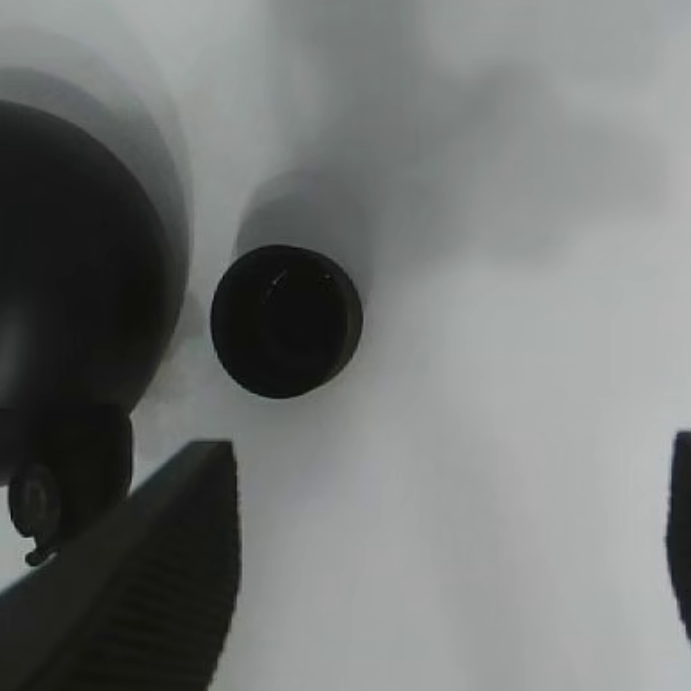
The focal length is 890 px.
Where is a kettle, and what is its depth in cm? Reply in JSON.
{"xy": [25, 276], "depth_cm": 26.4}
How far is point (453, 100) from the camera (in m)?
0.304
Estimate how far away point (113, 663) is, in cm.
7.9
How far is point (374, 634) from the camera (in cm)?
31.1
